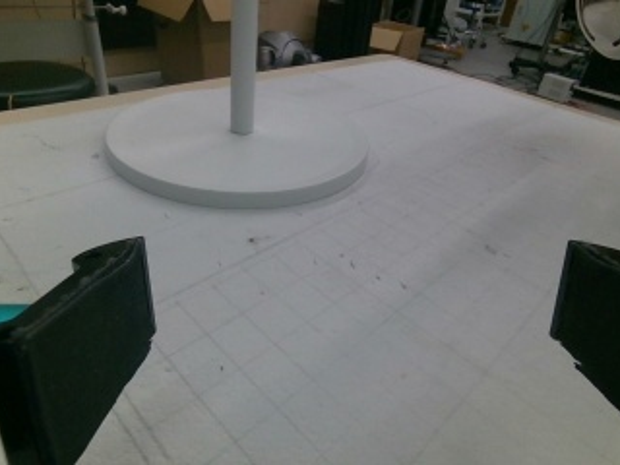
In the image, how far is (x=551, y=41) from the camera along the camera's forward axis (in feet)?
10.73

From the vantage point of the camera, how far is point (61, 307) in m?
0.06

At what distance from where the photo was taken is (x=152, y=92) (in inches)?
18.09

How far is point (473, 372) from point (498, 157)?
266mm

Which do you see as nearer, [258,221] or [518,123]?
[258,221]

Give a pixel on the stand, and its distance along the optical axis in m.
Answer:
(239, 146), 0.322 m

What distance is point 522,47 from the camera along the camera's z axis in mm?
3651

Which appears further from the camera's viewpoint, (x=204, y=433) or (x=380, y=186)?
(x=380, y=186)

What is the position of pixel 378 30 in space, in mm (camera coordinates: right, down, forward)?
(379, -1117, 2303)

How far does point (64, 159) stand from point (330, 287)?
221 millimetres

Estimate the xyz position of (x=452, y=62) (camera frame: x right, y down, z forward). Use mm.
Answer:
(1133, -1349, 3324)

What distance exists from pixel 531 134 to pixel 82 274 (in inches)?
19.22

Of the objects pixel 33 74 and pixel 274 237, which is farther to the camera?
pixel 33 74

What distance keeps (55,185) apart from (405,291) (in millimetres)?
232

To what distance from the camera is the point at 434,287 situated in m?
0.23

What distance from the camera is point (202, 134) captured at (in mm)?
334

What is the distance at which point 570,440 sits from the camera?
0.16 meters

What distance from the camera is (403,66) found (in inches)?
26.58
